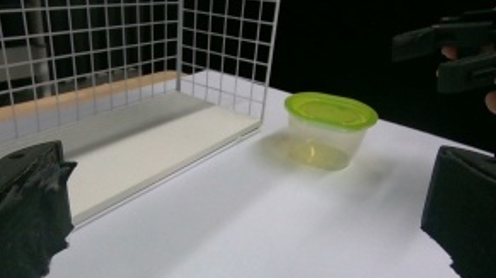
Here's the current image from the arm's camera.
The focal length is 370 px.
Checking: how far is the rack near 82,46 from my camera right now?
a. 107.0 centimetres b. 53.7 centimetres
b. 53.7 centimetres
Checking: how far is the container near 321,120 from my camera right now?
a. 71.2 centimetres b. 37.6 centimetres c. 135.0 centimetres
b. 37.6 centimetres
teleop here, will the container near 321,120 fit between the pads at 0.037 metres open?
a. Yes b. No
b. No
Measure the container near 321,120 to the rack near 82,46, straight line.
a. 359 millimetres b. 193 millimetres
a. 359 millimetres
